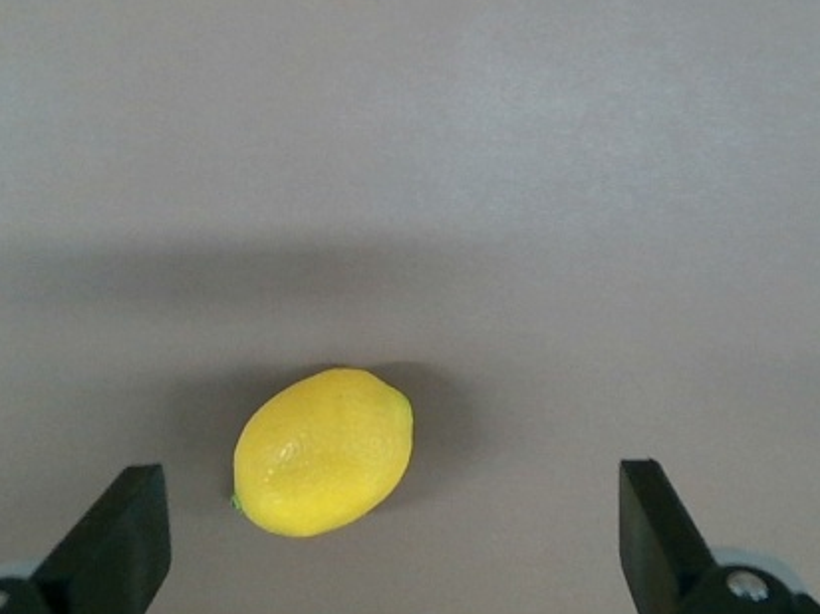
<question>What gripper opening do I need for the lemon (centimeters)? Number only.</question>
<answer>8.1</answer>
